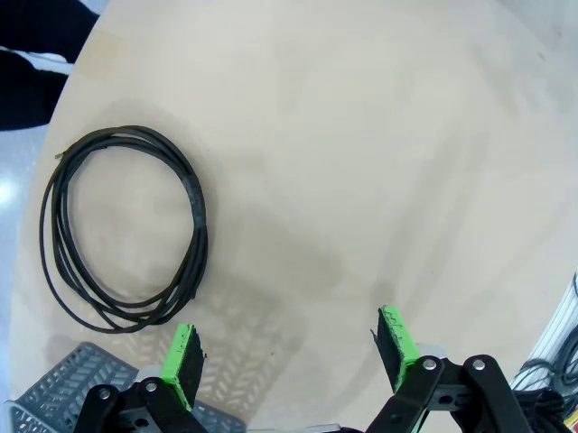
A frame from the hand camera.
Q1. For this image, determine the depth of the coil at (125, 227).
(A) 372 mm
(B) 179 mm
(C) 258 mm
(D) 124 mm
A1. (C)

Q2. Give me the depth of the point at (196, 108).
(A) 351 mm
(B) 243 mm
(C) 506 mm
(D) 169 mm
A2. (B)

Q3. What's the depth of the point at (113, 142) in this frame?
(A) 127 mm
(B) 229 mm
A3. (B)

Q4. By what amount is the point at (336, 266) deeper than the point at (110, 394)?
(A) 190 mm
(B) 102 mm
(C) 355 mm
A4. (A)

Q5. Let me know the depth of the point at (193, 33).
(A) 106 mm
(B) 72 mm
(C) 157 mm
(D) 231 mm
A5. (D)

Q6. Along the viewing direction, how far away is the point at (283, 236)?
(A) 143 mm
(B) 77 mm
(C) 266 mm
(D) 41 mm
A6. (C)

